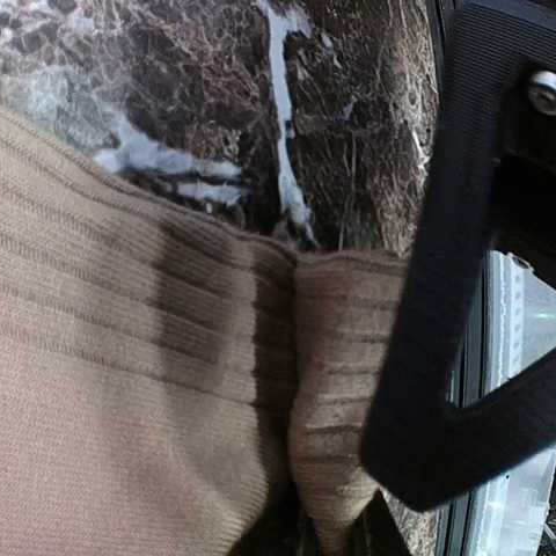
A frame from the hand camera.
Is the arm lined up on the tan sock at (348, 294), give or take 30 millimetres? Answer in JSON.
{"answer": false}
How much does the wrist need to advance for the fingertips to be even with the tan sock at (348, 294), in millimeters? Answer in JSON.
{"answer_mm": 10}
